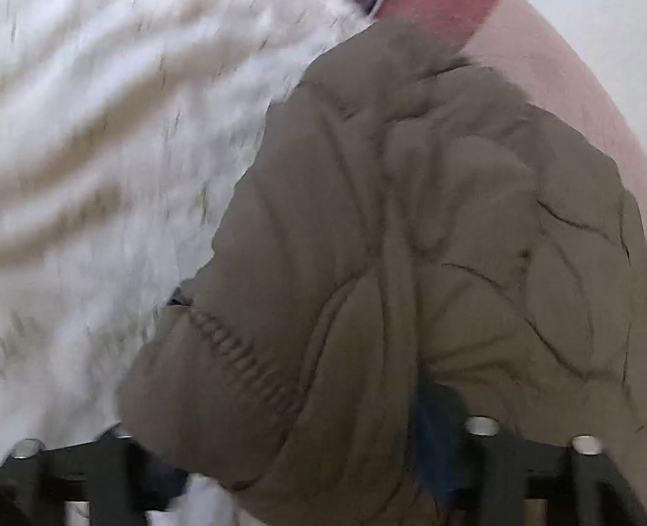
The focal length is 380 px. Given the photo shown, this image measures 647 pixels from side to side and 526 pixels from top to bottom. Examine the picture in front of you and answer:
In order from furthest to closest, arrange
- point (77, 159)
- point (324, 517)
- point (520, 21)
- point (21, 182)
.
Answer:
point (520, 21) → point (77, 159) → point (21, 182) → point (324, 517)

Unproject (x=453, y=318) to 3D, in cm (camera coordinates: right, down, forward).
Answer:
(5.0, 2.1, 13.7)

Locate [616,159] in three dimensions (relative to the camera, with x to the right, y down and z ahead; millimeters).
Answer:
(396, -135, 378)

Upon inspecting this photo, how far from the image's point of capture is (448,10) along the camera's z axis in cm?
33.4

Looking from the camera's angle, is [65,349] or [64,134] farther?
[64,134]

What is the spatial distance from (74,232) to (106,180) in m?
0.031

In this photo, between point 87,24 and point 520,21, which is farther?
point 520,21

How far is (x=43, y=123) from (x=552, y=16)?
29.00 inches

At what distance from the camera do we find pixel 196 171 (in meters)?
0.184

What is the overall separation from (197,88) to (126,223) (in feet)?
0.355

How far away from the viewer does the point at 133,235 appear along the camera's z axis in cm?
15.1

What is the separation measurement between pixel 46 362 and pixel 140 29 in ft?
0.715

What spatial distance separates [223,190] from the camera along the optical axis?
188 millimetres

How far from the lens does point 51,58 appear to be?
6.07 inches

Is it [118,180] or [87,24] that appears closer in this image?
[118,180]

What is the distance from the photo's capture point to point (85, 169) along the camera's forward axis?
144 mm

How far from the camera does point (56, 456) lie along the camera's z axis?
6.2 centimetres

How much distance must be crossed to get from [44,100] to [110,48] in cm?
6.3

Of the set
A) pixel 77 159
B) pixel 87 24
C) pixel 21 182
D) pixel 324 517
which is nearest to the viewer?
pixel 324 517

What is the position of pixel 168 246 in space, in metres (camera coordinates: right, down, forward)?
(-0.069, -0.007, 0.159)

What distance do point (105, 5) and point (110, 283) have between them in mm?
216

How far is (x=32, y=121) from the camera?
13.3 cm

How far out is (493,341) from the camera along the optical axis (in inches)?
5.45
